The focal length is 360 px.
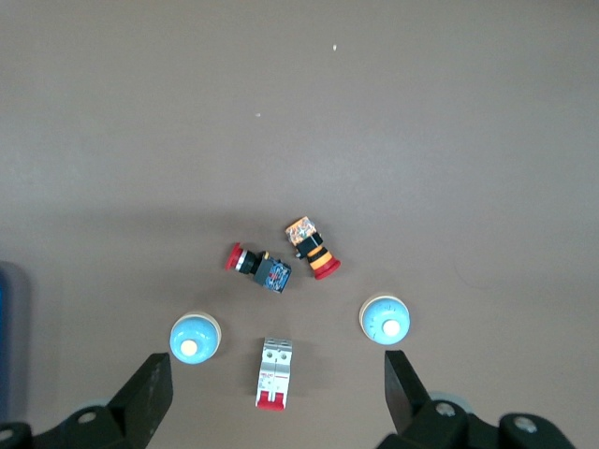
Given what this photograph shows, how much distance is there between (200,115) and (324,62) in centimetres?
16.9

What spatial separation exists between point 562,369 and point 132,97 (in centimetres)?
68.0

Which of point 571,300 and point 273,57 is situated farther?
point 571,300

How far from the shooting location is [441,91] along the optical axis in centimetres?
46.0

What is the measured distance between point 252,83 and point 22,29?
28.6 centimetres

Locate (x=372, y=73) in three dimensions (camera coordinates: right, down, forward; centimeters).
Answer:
(8.9, -19.3, 45.6)

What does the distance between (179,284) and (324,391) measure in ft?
0.796

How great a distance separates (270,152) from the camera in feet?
1.512

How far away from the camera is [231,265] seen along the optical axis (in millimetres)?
446

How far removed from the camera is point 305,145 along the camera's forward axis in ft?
1.513

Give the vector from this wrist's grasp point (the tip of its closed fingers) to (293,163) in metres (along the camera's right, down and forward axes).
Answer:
(0.001, -0.140, 0.299)

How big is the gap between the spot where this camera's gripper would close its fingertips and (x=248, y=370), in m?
0.354

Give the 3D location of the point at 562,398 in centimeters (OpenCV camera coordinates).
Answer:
(36.5, 24.2, 50.1)

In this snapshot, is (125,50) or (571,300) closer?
(125,50)

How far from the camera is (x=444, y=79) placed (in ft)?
1.505

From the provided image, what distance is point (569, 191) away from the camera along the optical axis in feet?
1.559

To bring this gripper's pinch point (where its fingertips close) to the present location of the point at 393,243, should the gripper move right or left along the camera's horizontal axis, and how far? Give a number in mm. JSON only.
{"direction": "right", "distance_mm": 132}

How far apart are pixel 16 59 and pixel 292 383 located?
21.28 inches

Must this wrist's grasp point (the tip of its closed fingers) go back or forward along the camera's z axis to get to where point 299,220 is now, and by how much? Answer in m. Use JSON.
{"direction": "forward", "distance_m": 0.305}

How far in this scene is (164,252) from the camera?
468mm

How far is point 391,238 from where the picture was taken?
1.560ft

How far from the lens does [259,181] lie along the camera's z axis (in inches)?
18.25

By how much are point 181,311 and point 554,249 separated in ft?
1.657

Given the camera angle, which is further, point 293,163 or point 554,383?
point 554,383

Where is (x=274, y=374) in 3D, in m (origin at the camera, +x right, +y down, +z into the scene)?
(-0.031, 0.174, 0.422)
